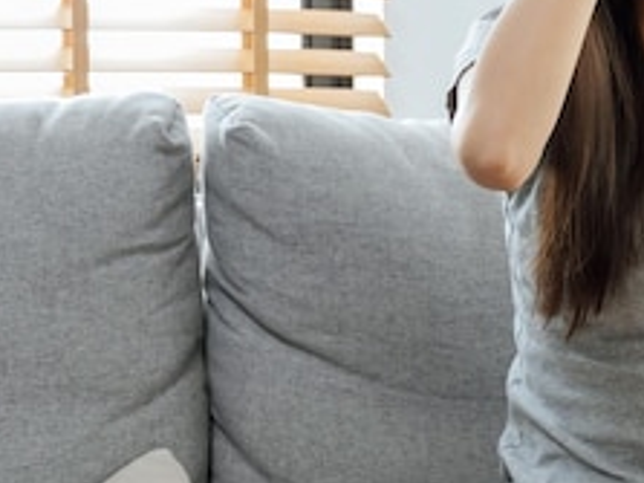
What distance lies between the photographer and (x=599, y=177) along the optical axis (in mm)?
1775

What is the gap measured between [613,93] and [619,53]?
0.04m

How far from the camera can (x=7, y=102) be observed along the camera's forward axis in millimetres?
2195

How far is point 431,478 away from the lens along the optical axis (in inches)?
81.5

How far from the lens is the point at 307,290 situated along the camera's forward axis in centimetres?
211

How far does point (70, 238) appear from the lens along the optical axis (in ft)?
6.90

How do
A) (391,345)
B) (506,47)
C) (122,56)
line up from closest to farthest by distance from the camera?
1. (506,47)
2. (391,345)
3. (122,56)

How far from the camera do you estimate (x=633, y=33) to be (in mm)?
1863

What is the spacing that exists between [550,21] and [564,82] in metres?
0.05

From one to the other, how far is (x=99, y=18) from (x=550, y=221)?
45.6 inches

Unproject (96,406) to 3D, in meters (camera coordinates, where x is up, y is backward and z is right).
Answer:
(-0.16, -2.08, -0.21)

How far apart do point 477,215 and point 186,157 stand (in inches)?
11.8

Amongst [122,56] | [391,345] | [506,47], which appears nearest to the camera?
[506,47]

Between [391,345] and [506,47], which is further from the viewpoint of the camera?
[391,345]

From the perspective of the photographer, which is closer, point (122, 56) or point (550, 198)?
point (550, 198)

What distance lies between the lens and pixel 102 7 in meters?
2.83

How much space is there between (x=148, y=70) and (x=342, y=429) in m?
0.84

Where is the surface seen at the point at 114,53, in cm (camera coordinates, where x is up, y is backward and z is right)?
(24, -279, -26)

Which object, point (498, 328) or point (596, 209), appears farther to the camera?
point (498, 328)

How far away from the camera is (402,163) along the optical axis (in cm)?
216

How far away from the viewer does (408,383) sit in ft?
6.88

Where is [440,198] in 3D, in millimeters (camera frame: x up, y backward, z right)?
(43, -2148, 118)

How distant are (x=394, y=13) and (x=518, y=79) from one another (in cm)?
113
